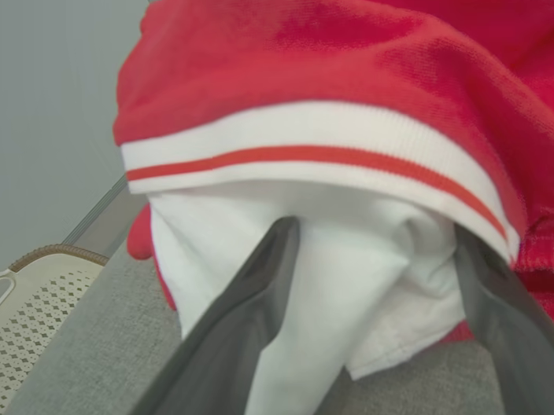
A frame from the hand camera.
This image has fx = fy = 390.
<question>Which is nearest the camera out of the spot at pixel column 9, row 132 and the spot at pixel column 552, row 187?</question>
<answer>The spot at pixel column 552, row 187</answer>
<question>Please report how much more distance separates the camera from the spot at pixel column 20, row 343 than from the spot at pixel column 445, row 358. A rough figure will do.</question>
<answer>About 41 cm</answer>
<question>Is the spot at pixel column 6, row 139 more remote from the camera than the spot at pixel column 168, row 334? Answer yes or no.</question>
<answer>Yes</answer>
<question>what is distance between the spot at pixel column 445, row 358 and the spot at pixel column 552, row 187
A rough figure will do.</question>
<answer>About 6 cm</answer>
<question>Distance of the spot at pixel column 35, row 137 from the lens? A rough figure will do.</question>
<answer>About 57 cm</answer>
